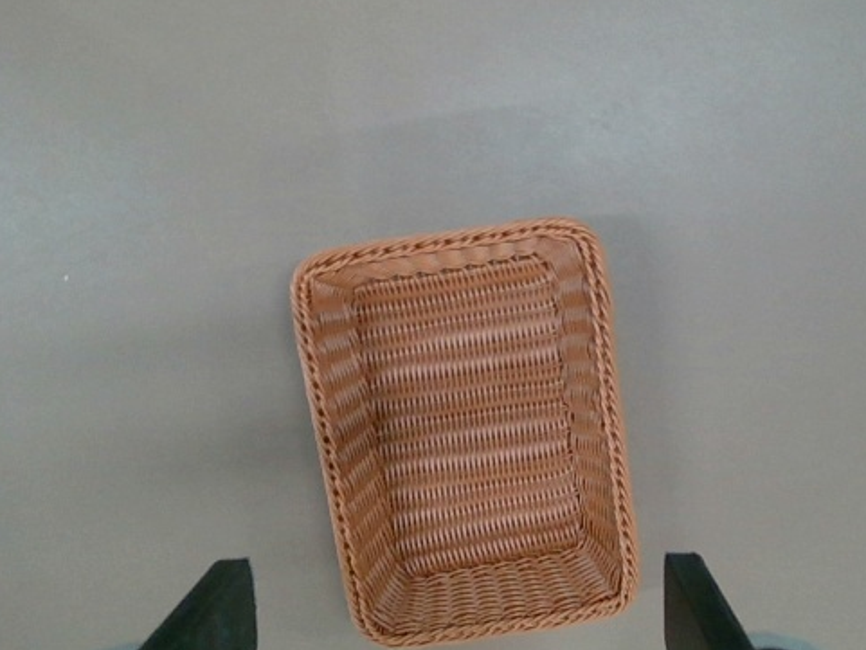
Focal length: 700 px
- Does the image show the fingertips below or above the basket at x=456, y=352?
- Below.
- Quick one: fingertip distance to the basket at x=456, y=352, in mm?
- 439 mm.
